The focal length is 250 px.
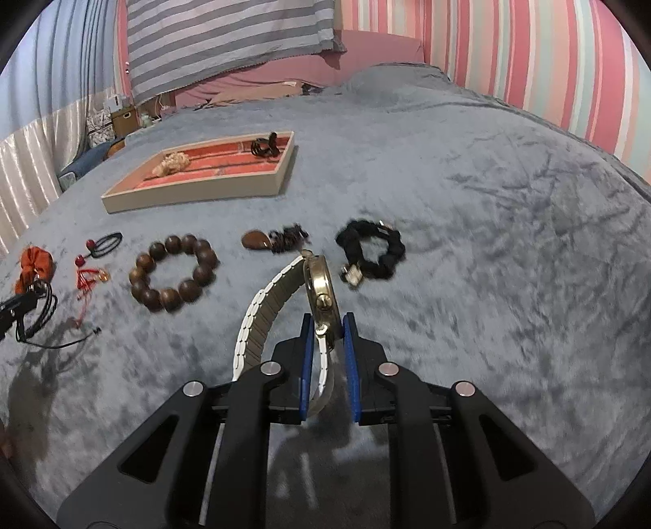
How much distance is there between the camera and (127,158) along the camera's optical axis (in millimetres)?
627

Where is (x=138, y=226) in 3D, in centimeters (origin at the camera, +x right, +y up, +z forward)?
(-26.2, 4.6, 27.9)

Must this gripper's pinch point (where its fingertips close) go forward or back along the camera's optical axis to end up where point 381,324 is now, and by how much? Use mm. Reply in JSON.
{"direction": "forward", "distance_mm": 53}

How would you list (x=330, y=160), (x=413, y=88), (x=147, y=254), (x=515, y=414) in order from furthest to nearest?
(x=413, y=88)
(x=330, y=160)
(x=147, y=254)
(x=515, y=414)

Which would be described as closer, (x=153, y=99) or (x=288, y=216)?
(x=288, y=216)

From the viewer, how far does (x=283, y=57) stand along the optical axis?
1.393 m

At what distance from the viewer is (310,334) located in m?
0.098

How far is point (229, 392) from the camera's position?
6.3 cm

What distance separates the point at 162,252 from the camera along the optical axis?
0.225 meters

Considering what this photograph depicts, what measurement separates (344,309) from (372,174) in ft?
0.767

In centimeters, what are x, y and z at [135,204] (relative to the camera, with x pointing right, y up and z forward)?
(-30.4, 8.8, 31.1)

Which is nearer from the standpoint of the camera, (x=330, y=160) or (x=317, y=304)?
(x=317, y=304)

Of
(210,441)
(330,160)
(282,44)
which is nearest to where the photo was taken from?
(210,441)

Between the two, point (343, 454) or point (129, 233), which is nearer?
point (343, 454)

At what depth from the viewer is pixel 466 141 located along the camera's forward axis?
0.368m

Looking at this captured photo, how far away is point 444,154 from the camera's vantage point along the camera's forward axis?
36.2cm

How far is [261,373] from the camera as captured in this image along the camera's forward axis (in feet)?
0.236

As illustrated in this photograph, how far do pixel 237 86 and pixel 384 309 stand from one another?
6.527 feet

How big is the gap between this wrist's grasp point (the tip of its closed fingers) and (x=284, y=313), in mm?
66

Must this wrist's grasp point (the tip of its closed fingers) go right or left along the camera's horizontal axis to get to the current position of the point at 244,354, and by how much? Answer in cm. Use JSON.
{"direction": "left", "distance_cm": 3.8}

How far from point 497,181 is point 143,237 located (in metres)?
0.477

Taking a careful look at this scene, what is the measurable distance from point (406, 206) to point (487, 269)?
0.119m

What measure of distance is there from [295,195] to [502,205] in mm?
270

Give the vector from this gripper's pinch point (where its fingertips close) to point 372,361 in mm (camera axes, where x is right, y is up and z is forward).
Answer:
(15, 1, -47)

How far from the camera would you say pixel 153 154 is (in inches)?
23.23

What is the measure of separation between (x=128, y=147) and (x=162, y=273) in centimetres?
104.6

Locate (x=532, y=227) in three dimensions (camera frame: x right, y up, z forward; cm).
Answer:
(24.5, 3.7, 22.1)
